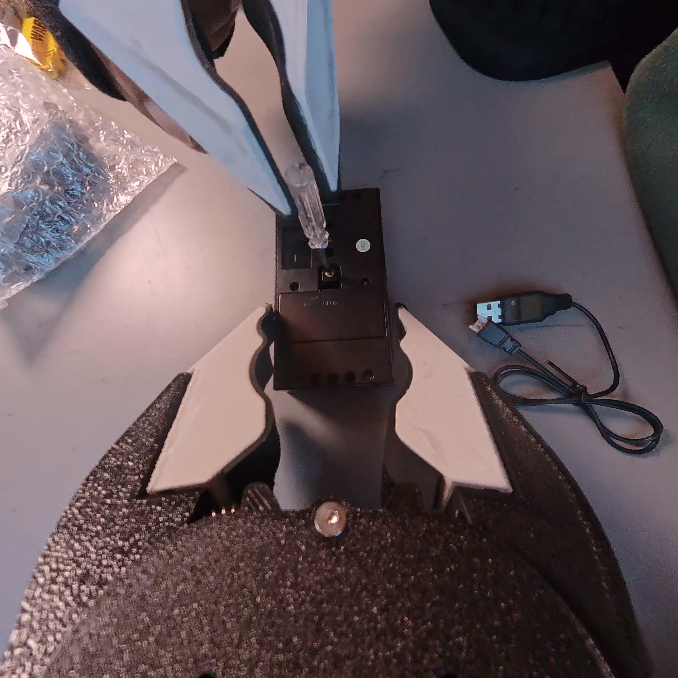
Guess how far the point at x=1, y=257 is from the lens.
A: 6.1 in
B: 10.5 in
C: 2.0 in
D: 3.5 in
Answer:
A
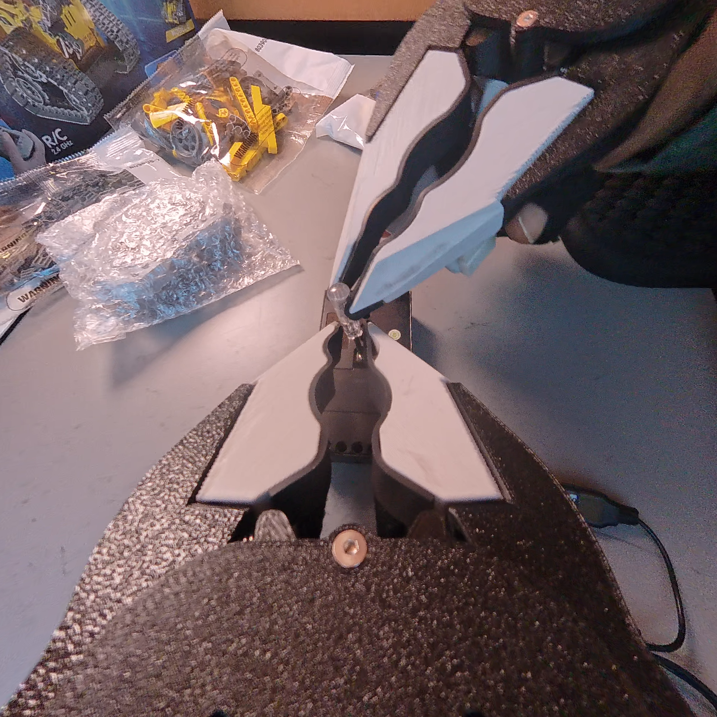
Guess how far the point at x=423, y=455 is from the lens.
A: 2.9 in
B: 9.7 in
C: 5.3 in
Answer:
A
